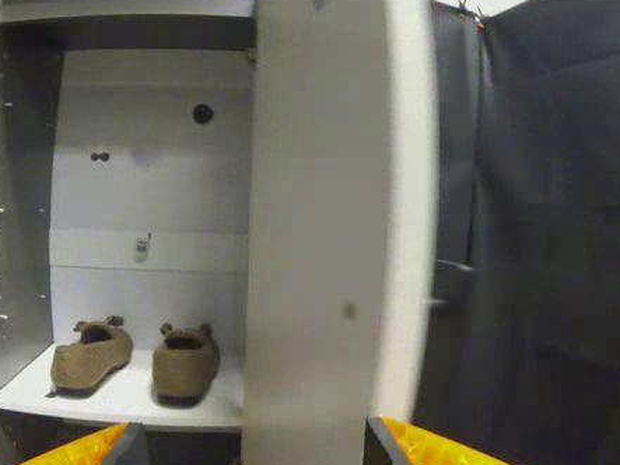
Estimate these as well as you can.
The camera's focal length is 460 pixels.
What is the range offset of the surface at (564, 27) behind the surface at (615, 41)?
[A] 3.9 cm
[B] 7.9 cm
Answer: B
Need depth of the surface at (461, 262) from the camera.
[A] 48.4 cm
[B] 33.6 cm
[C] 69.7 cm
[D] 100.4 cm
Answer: C
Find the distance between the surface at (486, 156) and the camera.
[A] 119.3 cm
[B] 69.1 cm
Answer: B
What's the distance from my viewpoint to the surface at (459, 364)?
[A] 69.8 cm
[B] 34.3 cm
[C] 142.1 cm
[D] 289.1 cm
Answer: A
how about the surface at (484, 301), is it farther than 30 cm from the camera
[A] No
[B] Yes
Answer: B
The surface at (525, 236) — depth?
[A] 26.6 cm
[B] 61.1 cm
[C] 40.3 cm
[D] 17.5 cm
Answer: B
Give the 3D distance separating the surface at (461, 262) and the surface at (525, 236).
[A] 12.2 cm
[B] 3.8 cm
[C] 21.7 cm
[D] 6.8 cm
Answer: A
